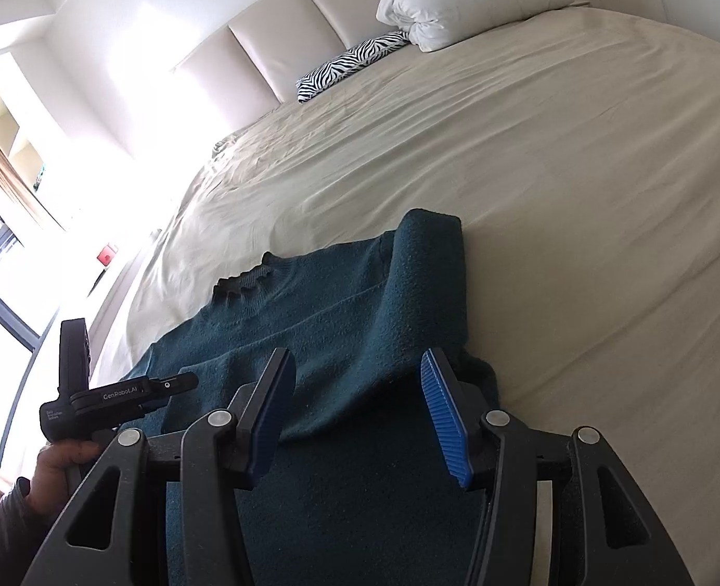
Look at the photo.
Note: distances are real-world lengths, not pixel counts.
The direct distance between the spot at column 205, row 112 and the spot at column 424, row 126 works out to 1.684 m.
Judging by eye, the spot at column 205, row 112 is 1.535 m from the camera.
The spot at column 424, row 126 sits 0.468 m from the camera.
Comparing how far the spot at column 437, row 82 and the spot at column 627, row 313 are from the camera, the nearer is the spot at column 627, row 313.
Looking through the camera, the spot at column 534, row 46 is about 0.490 m away.
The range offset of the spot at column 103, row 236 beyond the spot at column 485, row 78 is 1.344 m.
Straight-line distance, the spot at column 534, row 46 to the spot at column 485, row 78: 0.214 m.
